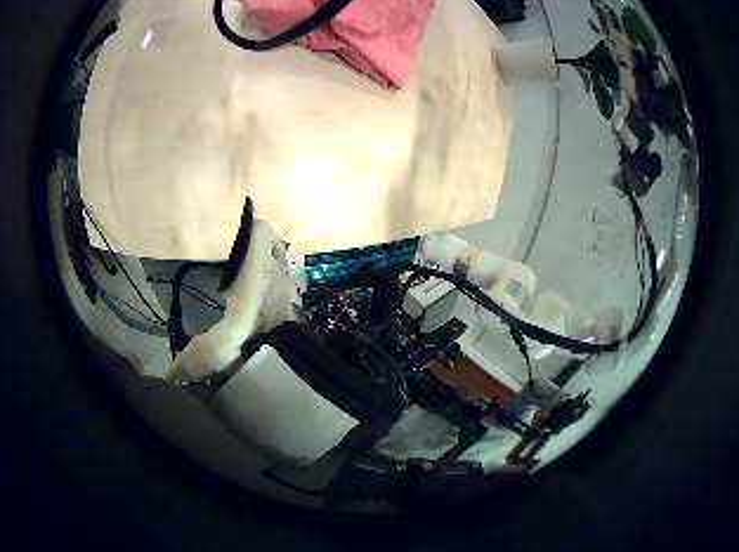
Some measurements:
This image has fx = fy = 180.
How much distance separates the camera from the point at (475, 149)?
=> 362 millimeters
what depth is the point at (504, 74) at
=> 219 millimeters
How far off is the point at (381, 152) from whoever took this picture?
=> 249 millimeters
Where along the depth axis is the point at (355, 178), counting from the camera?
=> 260 millimeters
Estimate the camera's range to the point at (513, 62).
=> 159 millimeters
